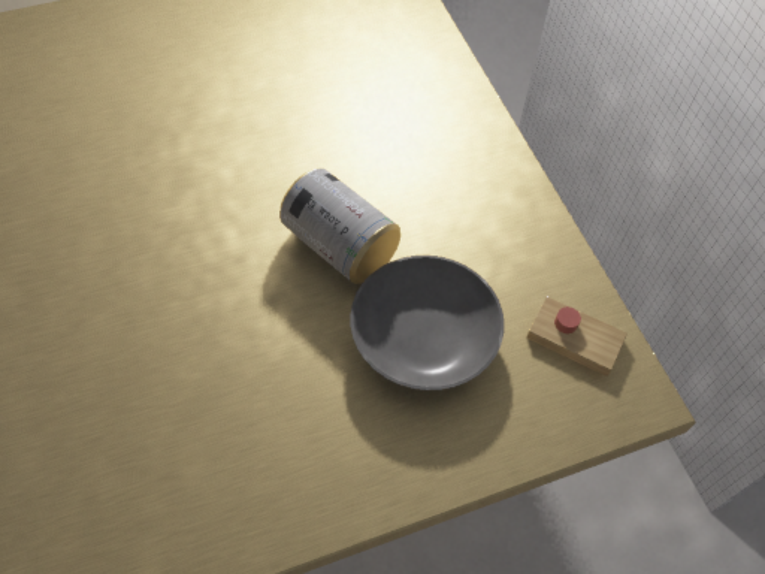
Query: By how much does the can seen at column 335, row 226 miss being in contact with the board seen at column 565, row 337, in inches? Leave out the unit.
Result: 6.2
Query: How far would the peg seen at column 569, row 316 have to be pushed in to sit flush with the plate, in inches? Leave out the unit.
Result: 0.5
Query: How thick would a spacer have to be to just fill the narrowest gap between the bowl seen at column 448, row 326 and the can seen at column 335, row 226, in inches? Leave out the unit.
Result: 0.3
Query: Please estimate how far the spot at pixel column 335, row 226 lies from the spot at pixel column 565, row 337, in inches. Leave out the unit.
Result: 9.9
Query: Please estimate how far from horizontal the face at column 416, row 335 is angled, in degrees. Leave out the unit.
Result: 0
